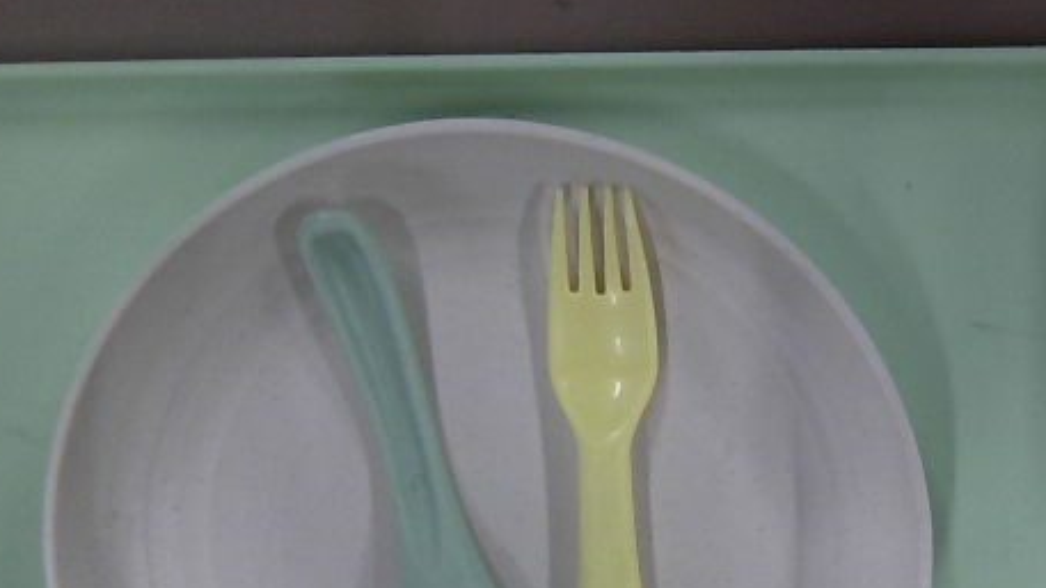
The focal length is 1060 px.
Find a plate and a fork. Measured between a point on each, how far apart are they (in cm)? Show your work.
Plate: pixel (216, 518), depth ≈ 24.9 cm
Fork: pixel (603, 312), depth ≈ 24.3 cm
Difference in the image plane ≈ 10.3 cm
Depth difference = 24.9 − 24.3 = 0.6 cm
Straight-line distance = √(difference in the image plane² + depth difference²) = √(10.3² + 0.6²) = 10.3 cm
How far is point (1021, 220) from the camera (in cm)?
25.1
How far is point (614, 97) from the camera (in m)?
0.242
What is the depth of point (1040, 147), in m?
0.248
